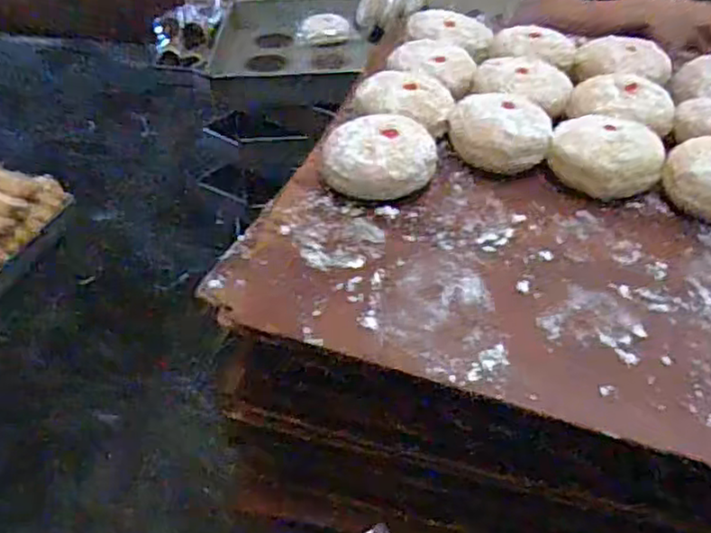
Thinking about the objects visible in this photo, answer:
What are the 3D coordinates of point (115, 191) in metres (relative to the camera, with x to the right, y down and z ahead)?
(-0.546, -0.172, 1.564)

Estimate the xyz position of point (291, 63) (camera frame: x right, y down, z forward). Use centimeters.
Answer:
(-13.0, -41.3, 139.0)

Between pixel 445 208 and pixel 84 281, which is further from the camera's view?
pixel 84 281

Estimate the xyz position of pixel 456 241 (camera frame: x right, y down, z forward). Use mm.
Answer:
(75, -18, 504)

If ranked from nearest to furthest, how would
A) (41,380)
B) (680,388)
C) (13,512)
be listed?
(680,388) < (13,512) < (41,380)

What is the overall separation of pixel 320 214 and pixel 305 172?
0.209ft

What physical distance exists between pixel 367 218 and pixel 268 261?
0.09 metres

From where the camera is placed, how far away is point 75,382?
1.41 meters

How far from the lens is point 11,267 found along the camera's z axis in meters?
1.37

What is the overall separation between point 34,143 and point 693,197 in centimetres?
177.7

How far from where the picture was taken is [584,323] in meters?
0.45

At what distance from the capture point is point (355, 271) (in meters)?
0.48

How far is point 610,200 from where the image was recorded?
1.796ft

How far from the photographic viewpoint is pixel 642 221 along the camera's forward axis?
533 mm

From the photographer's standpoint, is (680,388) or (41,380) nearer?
(680,388)

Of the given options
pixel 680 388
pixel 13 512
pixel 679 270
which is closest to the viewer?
pixel 680 388

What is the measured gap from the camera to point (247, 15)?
145.1cm

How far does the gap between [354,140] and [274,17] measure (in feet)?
3.37

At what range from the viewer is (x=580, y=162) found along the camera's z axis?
0.55m

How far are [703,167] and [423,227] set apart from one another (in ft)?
0.73

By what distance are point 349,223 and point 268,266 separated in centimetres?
7.7

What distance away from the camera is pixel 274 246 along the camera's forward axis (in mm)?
492

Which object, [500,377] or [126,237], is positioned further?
[126,237]
